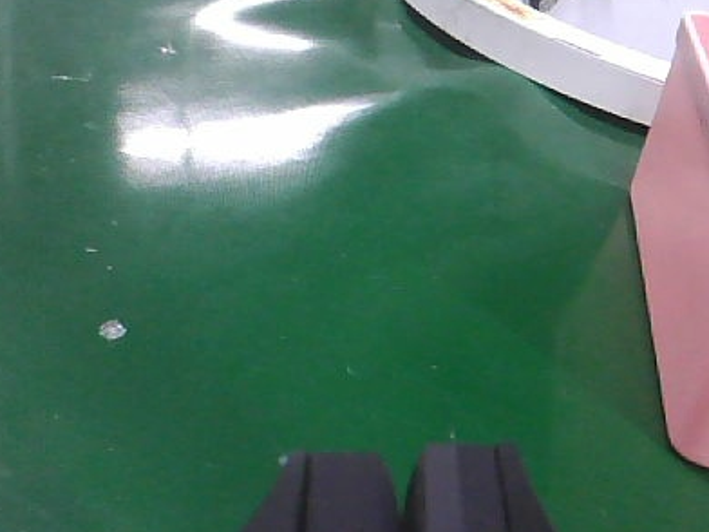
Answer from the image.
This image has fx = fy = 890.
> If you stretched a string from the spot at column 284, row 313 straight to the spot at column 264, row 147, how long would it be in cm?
13.6 cm
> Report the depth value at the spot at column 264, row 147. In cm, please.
46.4 cm
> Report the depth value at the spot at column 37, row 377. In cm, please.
30.1 cm
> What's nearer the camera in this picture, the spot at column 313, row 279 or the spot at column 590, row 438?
the spot at column 590, row 438
